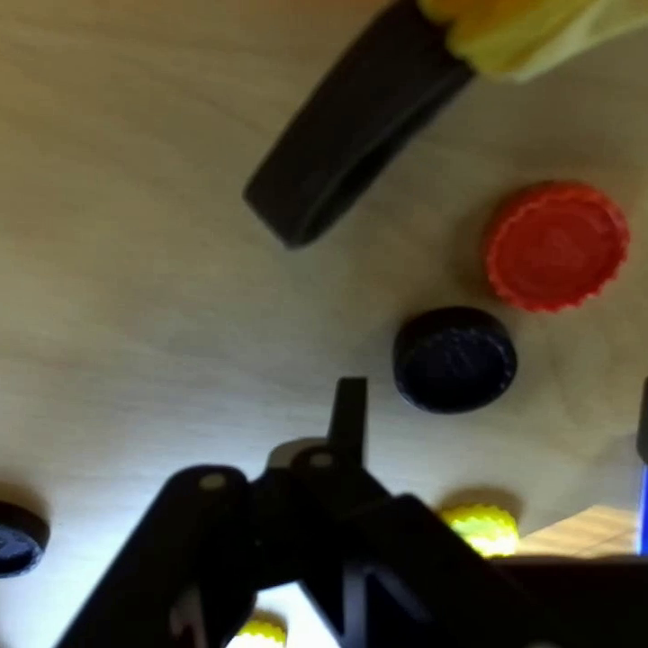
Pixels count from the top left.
the red-orange chip seen at (557, 247) aperture needed ... 1.3 inches
the black chip seen at (454, 360) aperture needed ... 1.2 inches
camera depth of the red-orange chip seen at (557, 247) ... 5.8 inches
measured distance the black chip seen at (454, 360) to the red-orange chip seen at (557, 247) ... 1.5 inches
